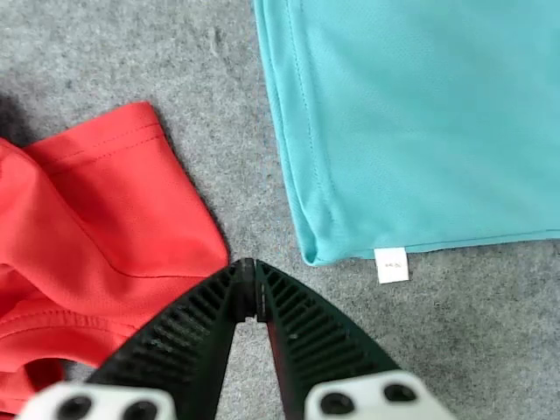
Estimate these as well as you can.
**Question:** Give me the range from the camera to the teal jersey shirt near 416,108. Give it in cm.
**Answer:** Roughly 19.9 centimetres from the viewpoint.

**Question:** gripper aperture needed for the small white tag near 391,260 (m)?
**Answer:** Best guess: 0.016 metres.

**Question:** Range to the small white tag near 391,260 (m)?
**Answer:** Around 0.212 metres.

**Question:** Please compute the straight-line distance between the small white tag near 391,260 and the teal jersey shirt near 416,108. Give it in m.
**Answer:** It comes to 0.079 metres.

